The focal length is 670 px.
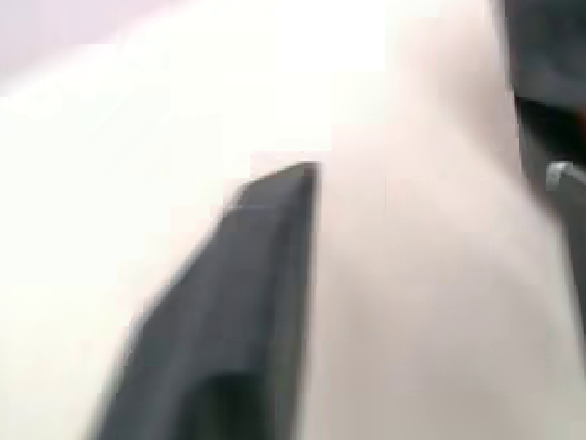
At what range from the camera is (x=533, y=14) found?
0.151m

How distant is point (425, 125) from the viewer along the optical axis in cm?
18.6

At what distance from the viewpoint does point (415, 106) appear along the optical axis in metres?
0.190

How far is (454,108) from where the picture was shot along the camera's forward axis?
18.6 centimetres

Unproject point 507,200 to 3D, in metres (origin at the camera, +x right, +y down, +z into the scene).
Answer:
(0.055, -0.005, 0.167)

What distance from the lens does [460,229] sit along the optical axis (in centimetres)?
16.5

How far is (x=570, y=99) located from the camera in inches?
5.69

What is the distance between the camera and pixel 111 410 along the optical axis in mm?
76

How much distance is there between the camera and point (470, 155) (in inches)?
6.96

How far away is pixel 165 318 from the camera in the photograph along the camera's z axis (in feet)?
0.246
